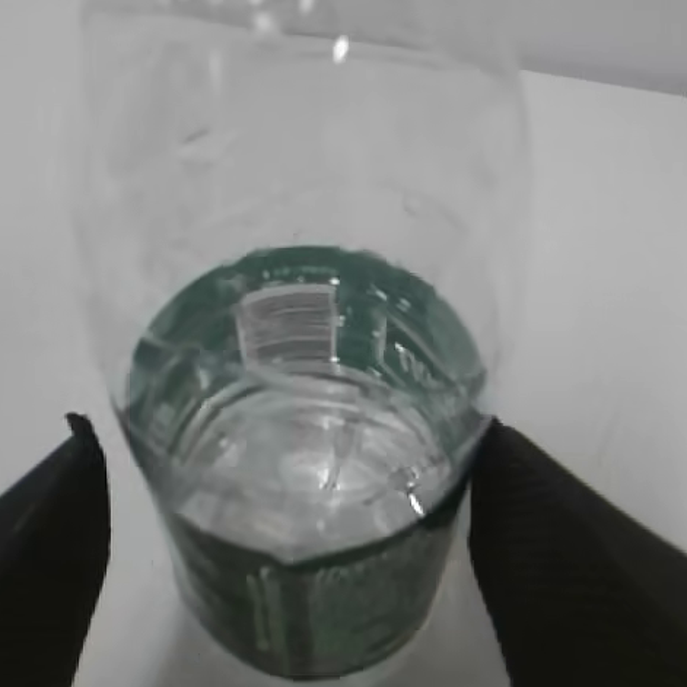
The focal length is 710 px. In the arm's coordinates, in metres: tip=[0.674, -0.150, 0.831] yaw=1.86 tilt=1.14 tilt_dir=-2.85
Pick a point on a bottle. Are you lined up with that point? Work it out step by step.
Bottle: at (301, 190)
Spot straight below the gripper: (291, 605)
Gap right in the picture ≈ 0.007 m
Gap up in the picture ≈ 0.170 m
Picture right, in the arm's axes = (cos(yaw), sin(yaw)) = (cos(1.86), sin(1.86)) = (-0.285, 0.958)
Picture up, in the arm's axes = (-sin(yaw), cos(yaw)) = (-0.958, -0.285)
Move = gap right × picture right + gap up × picture up = 0.007 × (-0.285, 0.958) + 0.170 × (-0.958, -0.285) = (-0.165, -0.042) m
New position = tip + move = (0.674, -0.150) + (-0.165, -0.042) = (0.509, -0.192) m
Length of the move = √((-0.165)² + (-0.042)²) = 0.170 m
Lined up (within 0.02 m)? 0.170 ≥ 0.02, so no
